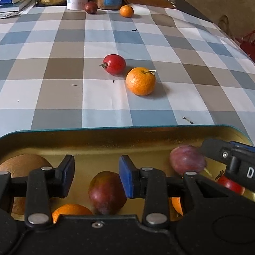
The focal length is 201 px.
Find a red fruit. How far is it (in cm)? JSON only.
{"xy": [114, 64], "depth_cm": 30.1}
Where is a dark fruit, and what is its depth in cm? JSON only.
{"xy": [91, 8], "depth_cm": 49.1}
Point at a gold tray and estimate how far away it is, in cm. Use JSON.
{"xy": [123, 130], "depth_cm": 20.4}
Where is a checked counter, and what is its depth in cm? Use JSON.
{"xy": [15, 71], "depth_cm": 31.3}
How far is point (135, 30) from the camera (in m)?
0.448
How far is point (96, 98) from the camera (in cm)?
27.9
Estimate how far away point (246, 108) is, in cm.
28.8
